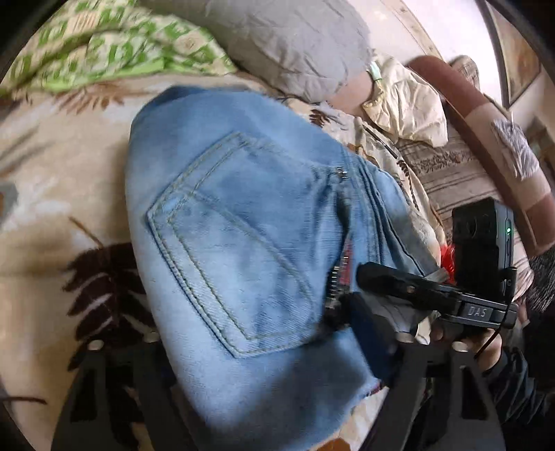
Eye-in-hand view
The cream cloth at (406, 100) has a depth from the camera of 51.5 centimeters.
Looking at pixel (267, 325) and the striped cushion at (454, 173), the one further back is the striped cushion at (454, 173).
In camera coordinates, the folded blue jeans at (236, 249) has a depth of 8.1 centimeters.
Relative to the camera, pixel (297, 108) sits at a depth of 33.0 centimeters.
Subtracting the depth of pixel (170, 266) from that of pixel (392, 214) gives 10.3 centimeters.
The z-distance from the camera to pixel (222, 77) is 27.5 centimeters.
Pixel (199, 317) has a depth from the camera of 6.7 centimeters.
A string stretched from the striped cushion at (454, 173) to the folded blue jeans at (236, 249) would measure 76.5 centimeters.
